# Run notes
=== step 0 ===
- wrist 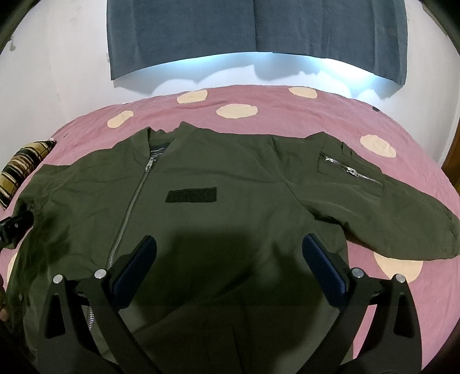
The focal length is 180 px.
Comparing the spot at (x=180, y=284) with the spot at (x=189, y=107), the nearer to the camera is the spot at (x=180, y=284).
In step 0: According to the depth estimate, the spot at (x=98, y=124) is 18.8 in from the camera.
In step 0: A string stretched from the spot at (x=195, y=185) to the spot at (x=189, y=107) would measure 12.8 in.
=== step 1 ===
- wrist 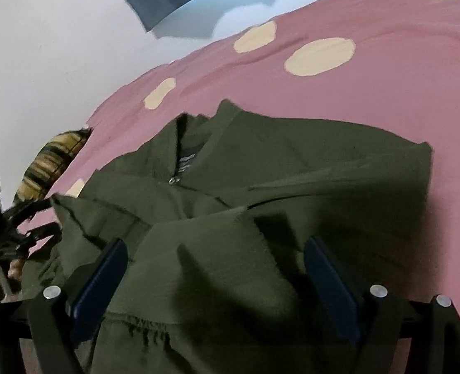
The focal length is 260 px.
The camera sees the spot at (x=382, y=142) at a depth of 6.7 in.
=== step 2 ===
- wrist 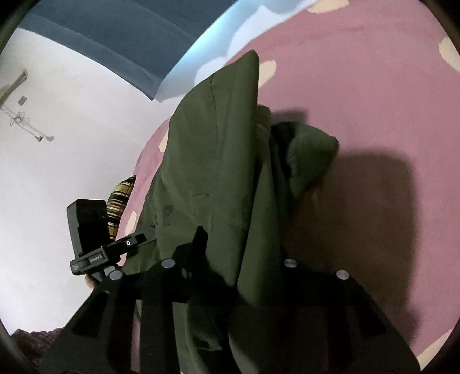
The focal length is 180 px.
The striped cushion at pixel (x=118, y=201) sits 31.5 in from the camera.
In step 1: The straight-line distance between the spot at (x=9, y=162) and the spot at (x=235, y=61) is 44.9 in.
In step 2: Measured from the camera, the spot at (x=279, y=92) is 7.1 in away.
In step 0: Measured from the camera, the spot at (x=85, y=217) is 7.8 in away.
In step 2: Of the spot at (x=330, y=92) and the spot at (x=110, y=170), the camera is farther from the spot at (x=110, y=170).
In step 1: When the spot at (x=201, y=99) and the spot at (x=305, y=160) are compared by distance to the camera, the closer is the spot at (x=305, y=160).
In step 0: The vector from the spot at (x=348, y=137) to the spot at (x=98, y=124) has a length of 30.0 in.
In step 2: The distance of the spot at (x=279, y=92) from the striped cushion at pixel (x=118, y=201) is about 36.0 in.
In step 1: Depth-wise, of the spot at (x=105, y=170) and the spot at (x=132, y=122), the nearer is the spot at (x=105, y=170).
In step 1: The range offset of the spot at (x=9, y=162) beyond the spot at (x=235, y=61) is 17.1 in.
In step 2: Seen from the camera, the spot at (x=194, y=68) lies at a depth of 25.8 in.
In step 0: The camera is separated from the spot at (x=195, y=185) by 9.2 in.
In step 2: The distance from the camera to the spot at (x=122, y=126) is 43.3 in.
